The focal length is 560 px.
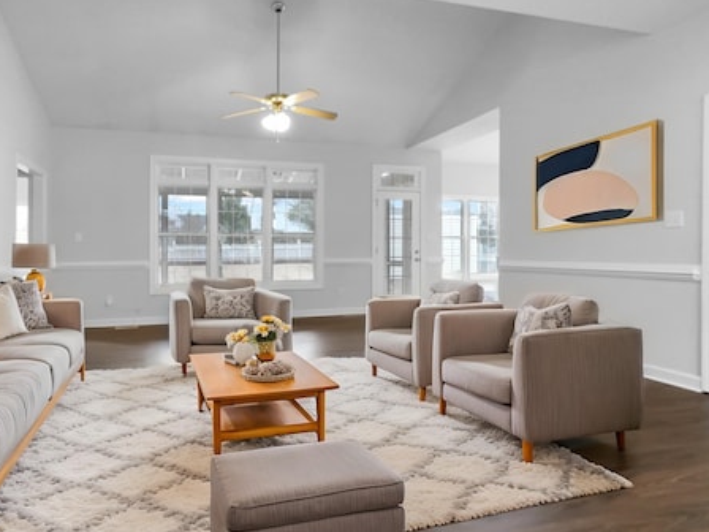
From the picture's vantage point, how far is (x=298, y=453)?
176cm

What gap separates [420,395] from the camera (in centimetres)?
393

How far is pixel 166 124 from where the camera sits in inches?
309

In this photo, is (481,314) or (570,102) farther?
(570,102)

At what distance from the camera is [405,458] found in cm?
281

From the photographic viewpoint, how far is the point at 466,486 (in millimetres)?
2485

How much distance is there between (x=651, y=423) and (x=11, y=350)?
3.92 meters

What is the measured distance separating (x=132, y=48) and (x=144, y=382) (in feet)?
13.0

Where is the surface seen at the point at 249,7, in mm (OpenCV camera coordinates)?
(-1101, -2653, 5908)

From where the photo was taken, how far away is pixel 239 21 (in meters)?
6.10

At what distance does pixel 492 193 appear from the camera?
11394mm

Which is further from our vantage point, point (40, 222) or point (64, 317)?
point (40, 222)

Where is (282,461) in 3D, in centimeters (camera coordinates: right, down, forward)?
(-23, 61, 170)

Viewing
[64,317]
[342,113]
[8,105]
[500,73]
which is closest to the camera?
[64,317]

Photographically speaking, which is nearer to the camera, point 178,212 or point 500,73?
point 500,73

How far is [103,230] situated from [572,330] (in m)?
6.69

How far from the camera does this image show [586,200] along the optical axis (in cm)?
539

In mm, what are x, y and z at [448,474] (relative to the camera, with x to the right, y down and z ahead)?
(441, 986, 2624)

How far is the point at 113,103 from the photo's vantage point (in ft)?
23.7

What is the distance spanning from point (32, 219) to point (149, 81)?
2.39 metres

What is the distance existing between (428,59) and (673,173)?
3.53 meters

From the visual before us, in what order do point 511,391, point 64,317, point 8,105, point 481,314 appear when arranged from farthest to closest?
point 8,105, point 64,317, point 481,314, point 511,391

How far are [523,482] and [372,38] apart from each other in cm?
555
